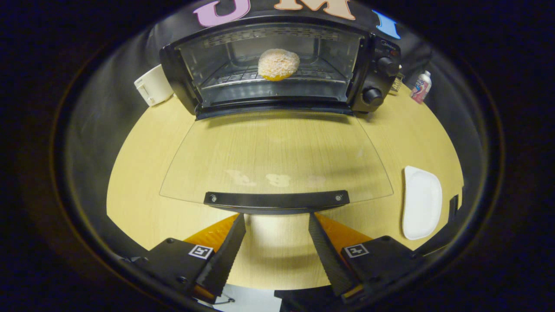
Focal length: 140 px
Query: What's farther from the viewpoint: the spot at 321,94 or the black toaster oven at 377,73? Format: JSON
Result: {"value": "spot at 321,94"}
